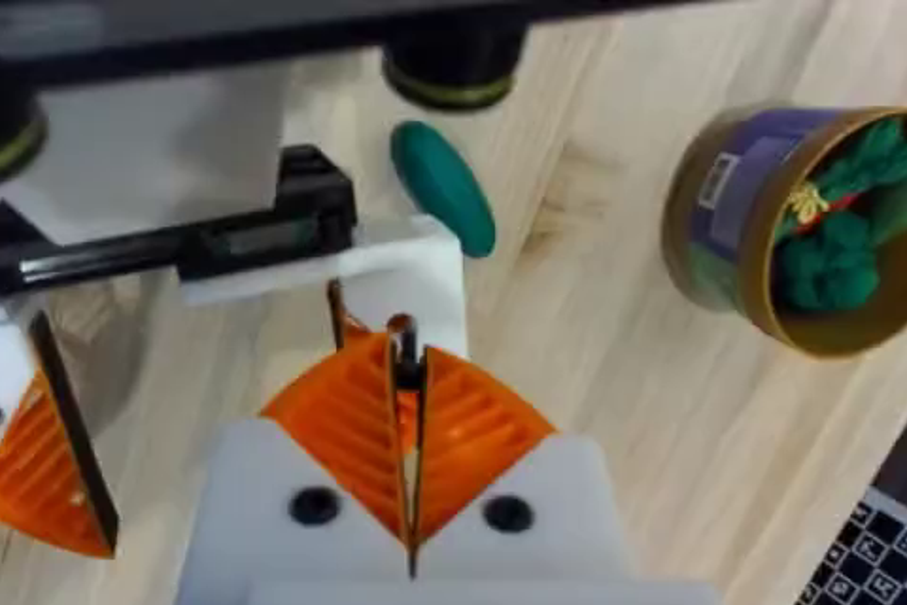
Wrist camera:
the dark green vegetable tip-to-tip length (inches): 3.5
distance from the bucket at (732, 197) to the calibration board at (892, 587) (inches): 54.5
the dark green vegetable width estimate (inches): 1.4
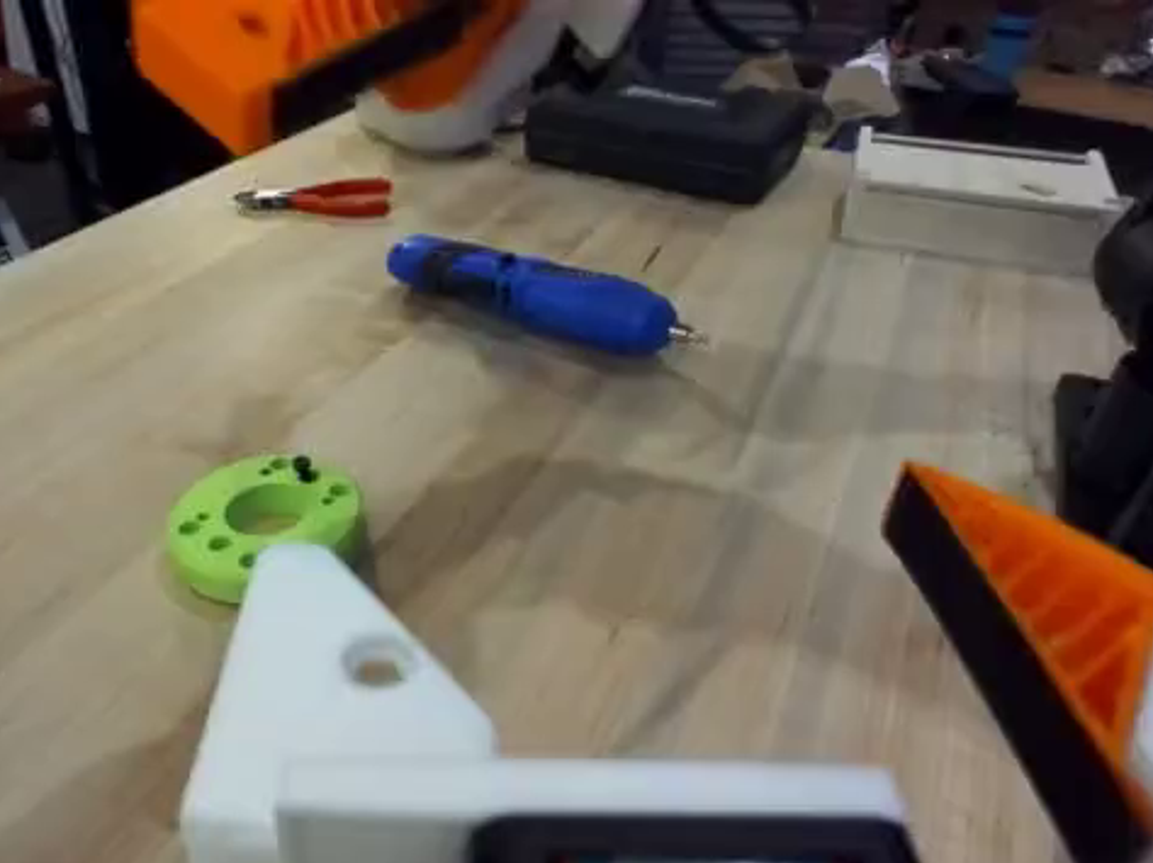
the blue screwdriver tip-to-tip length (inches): 8.7
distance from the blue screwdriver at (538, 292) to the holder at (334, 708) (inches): 17.9
